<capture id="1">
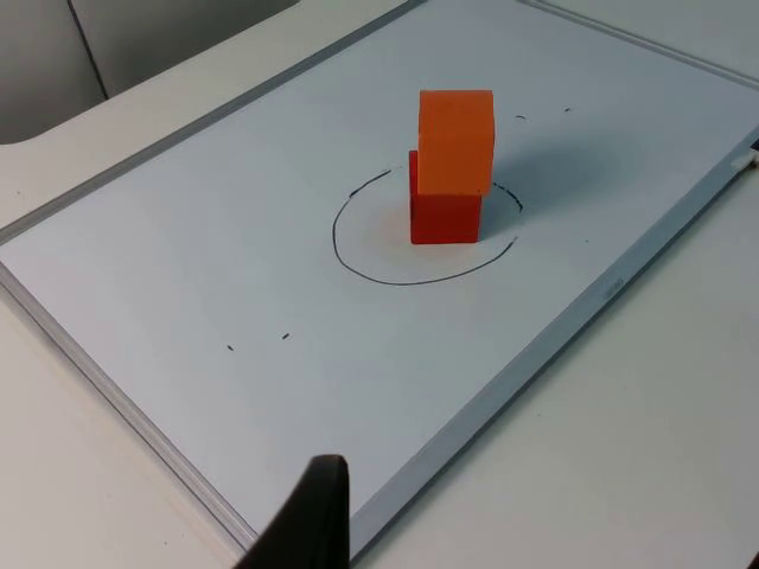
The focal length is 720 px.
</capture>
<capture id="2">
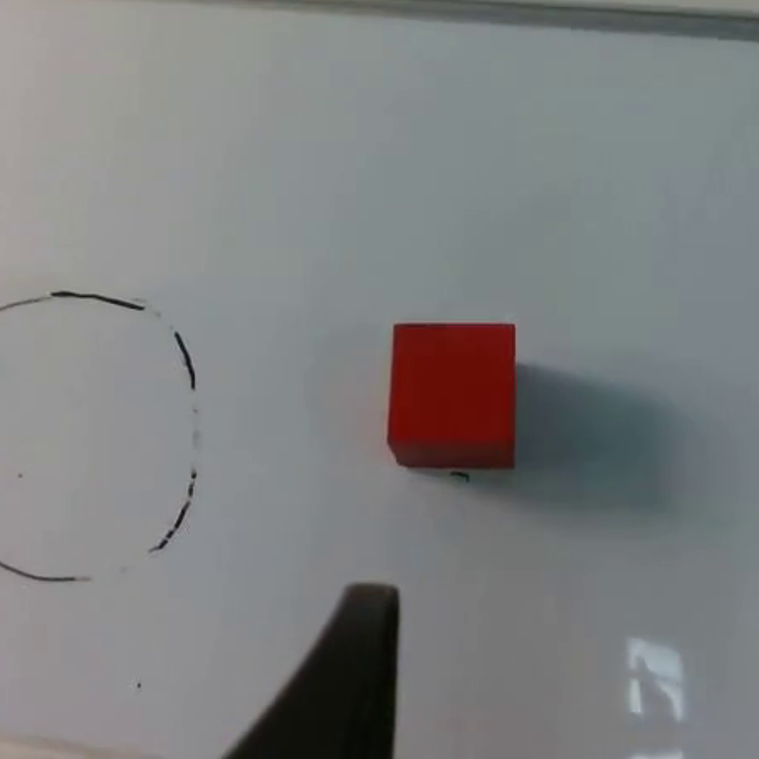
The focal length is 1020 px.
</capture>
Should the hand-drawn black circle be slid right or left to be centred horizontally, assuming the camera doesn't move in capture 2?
Right
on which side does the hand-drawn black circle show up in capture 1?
Right
